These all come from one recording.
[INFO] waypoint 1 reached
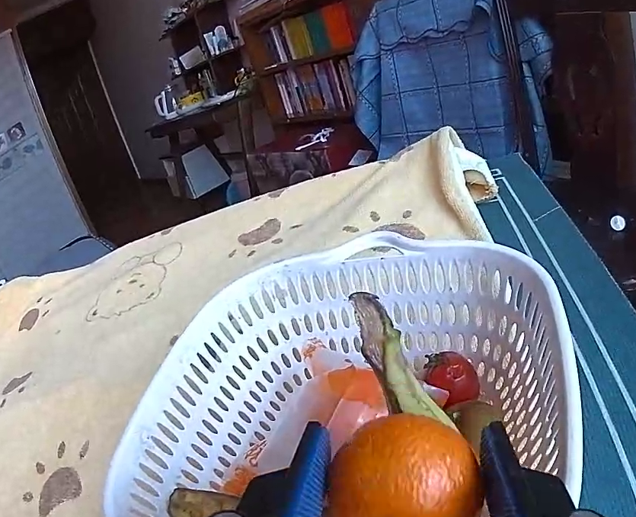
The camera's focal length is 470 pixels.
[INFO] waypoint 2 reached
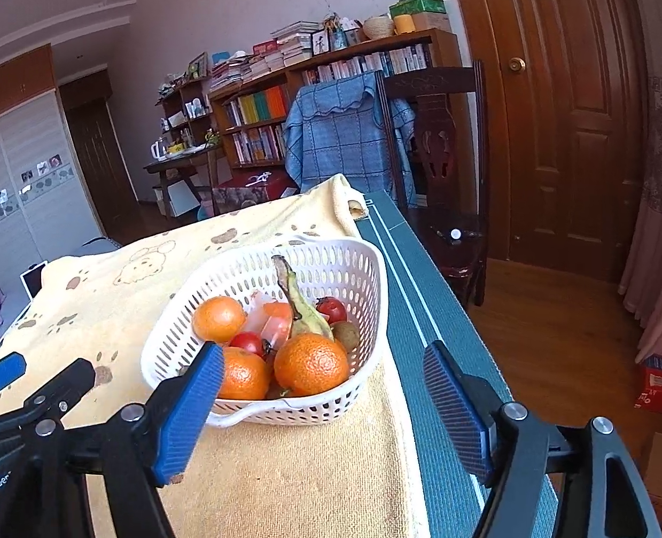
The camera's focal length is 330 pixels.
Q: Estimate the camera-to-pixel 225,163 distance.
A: Around 2.217 m
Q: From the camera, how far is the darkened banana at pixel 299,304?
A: Around 0.200 m
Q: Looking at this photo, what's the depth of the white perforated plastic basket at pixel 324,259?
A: Around 0.284 m
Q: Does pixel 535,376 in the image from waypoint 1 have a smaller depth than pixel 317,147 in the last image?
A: Yes
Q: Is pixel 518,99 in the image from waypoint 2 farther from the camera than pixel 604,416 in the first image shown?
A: Yes
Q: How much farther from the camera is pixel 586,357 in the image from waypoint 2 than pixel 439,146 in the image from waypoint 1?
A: 0.458 m
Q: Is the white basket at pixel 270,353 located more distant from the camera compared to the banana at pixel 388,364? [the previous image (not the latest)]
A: Yes
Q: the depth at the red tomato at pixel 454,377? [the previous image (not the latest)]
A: Around 0.197 m
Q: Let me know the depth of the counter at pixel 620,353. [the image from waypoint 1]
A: Around 0.208 m
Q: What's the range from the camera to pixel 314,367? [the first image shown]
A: Around 0.198 m
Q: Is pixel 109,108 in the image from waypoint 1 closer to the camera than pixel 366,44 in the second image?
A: No
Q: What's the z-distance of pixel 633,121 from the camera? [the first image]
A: Around 1.064 m
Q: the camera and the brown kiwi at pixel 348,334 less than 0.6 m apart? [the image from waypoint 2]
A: Yes
